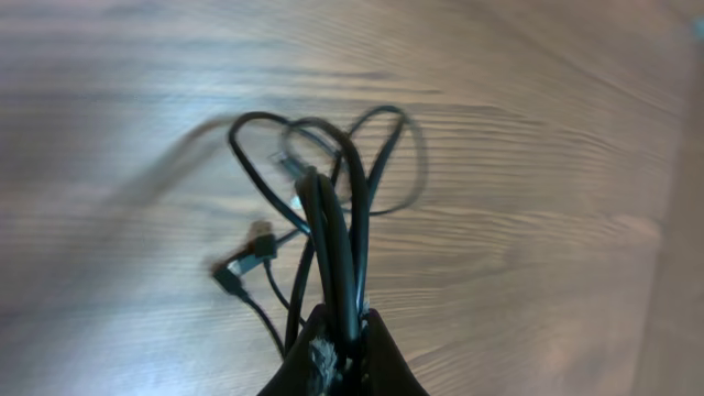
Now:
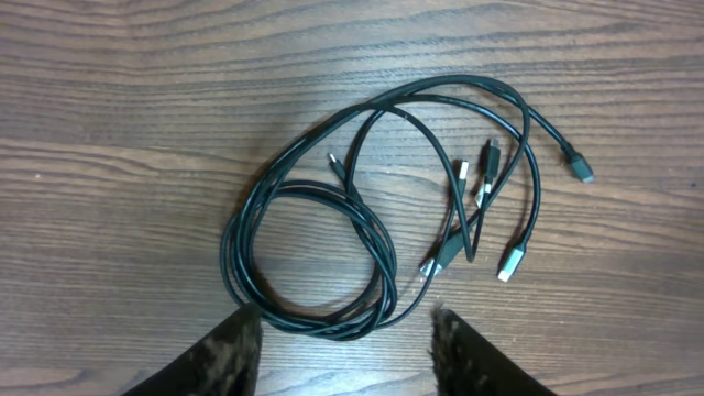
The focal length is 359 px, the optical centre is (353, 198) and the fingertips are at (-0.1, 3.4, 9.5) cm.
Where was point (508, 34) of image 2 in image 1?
[283, 71]
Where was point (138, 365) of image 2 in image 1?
out of view
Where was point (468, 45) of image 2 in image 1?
[246, 77]
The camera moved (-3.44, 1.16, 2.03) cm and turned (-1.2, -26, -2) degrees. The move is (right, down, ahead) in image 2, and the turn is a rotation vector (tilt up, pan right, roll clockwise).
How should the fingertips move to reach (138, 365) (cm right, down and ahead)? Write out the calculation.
Same point in image 1: out of view, so can't triangulate
Estimated depth: about 26.2 cm
Right of the camera: about -15.9 cm
Down from the camera: about 12.4 cm
Offset = (right, down, depth) - fingertips = (-15.9, 12.4, 26.2) - (-0.1, 3.4, 9.5) = (-15.8, 9.0, 16.7) cm
Would closing now pinch that exact spot? no
